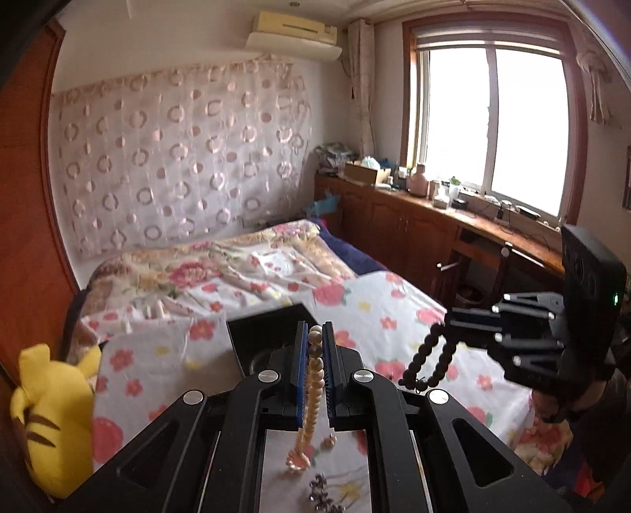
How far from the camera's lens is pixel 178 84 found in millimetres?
1246

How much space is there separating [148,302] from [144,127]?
1.44m

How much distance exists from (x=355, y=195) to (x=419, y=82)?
3.968 feet

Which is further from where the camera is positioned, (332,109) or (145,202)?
(332,109)

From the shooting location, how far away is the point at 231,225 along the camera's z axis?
2.08m

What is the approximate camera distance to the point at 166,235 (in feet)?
5.82

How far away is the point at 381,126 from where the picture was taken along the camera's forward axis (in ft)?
6.20

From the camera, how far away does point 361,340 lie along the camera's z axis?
39.9 centimetres

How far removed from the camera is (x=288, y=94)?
5.713 feet

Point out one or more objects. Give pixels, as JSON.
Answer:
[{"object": "dark wooden bead bracelet", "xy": [429, 359]}]

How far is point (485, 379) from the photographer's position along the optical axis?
0.30m

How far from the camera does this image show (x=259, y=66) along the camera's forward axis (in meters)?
1.49

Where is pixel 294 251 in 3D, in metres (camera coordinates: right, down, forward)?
(-0.106, -0.092, 1.275)

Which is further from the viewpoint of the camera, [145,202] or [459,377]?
[145,202]

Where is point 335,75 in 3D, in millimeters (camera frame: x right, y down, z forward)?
(198, -1918, 1842)

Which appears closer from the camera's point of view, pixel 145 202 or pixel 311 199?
pixel 145 202

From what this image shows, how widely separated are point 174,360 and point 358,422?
1.231ft

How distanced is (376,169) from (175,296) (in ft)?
5.20
